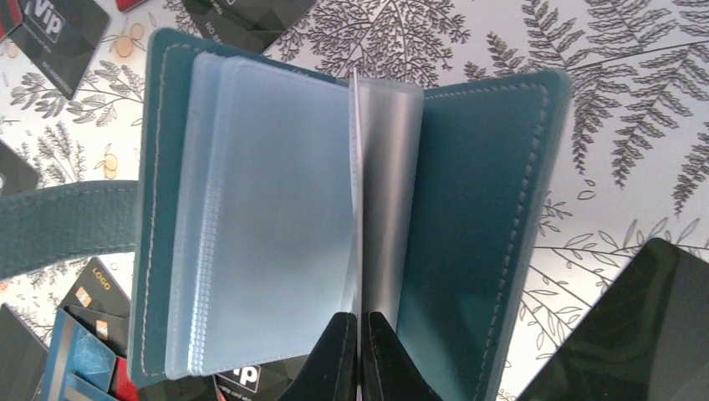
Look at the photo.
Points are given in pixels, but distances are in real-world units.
Operator: How far off is pixel (153, 117) from pixel (407, 361)? A rough figure will do.
Robot: 9 centimeters
Operator: What's the camera depth reading for pixel (672, 378)? A rough figure will do.
Robot: 12 centimeters
Operator: please estimate depth for pixel (407, 361)
A rough figure will do.
Robot: 7 centimeters
Operator: How far is pixel (538, 129) located from pixel (485, 58)? A rough figure will do.
Robot: 6 centimeters
